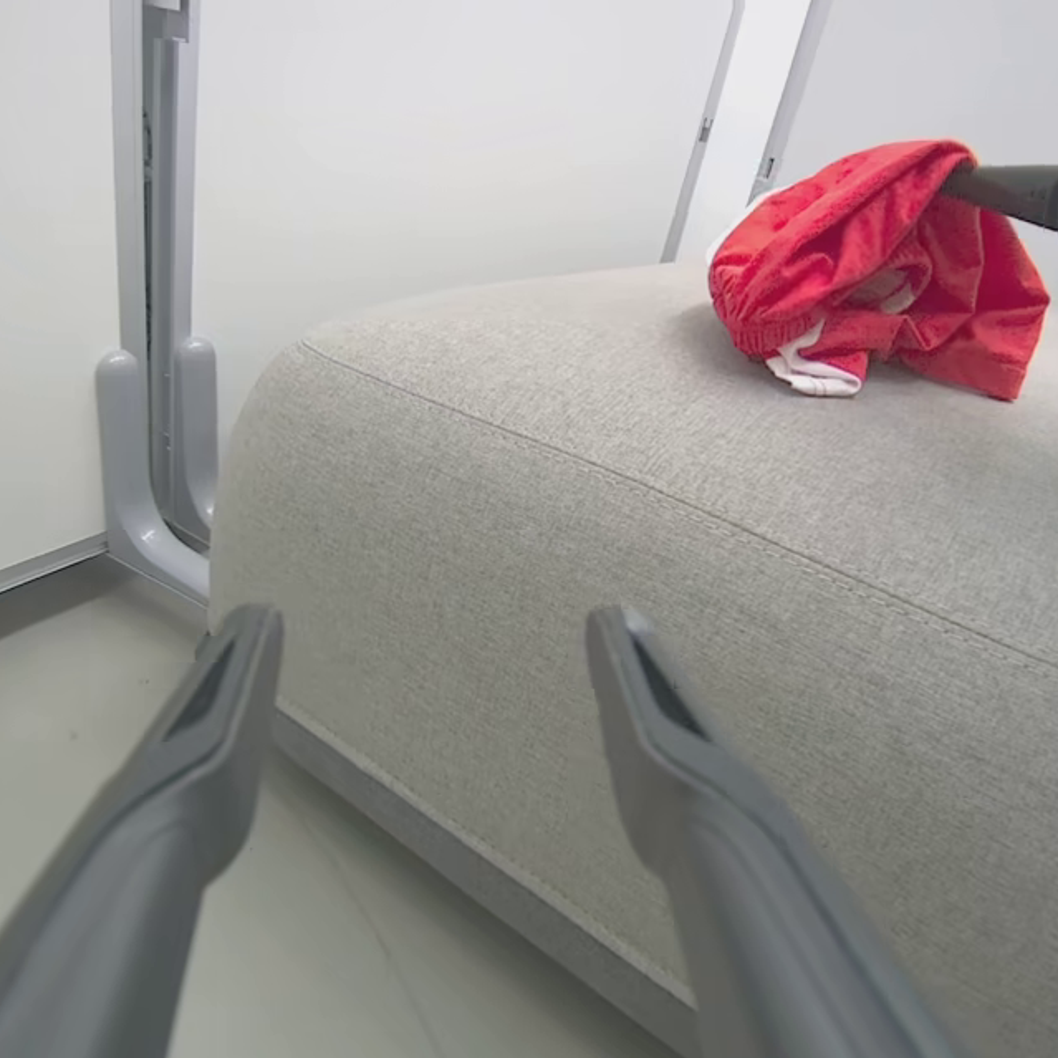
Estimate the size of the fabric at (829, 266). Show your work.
Real size ≈ 16.4 cm
Edge pixels: (711, 263), (1035, 272)
Size in pixels = √((1035 - 711)² + (272 - 263)²) = 324 px
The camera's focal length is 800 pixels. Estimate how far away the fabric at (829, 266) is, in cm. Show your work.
Distance from the camera = focal length × real size / size in pixels = 800 × 16.4 / 324 = 40.5 cm
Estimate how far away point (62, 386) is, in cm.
62.0
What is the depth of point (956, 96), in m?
1.138
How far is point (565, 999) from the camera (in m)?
0.495
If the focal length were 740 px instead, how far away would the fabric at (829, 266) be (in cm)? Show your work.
Distance from the camera = focal length × real size / size in pixels = 740 × 16.4 / 324 = 37.5 cm
